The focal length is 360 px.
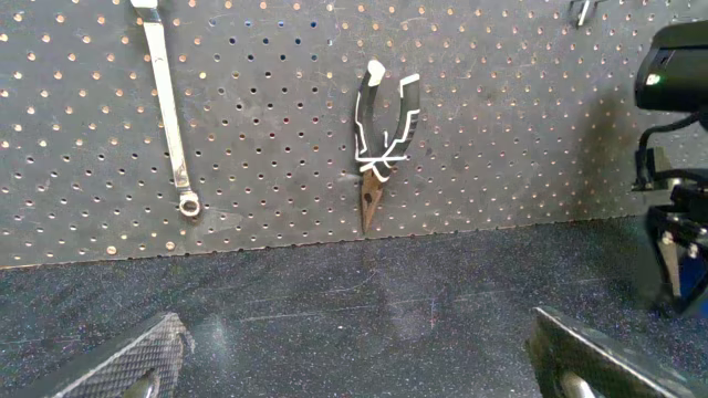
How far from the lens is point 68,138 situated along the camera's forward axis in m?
0.288

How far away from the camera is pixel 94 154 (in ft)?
0.974

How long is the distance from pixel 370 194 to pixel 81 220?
0.868 ft

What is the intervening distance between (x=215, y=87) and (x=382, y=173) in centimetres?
15.9

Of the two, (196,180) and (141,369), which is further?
(196,180)

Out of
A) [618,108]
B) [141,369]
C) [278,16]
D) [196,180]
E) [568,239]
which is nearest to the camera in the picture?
[141,369]

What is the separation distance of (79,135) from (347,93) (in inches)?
8.80

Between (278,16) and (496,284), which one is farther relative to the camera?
(496,284)

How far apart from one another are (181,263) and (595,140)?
1.457 ft

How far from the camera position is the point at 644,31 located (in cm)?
33.9

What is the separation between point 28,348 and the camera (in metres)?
0.256

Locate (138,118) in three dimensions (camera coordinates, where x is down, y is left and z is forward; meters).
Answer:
(-0.067, 0.170, 0.291)

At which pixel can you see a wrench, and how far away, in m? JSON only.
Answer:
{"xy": [169, 105], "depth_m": 0.284}

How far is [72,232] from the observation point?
0.322 m

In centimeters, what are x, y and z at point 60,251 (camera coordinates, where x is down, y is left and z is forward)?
(4.7, 26.3, 32.7)

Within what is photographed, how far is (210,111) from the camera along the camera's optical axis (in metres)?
0.299

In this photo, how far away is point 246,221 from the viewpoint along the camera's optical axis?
1.148 feet

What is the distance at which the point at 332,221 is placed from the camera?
0.368 meters
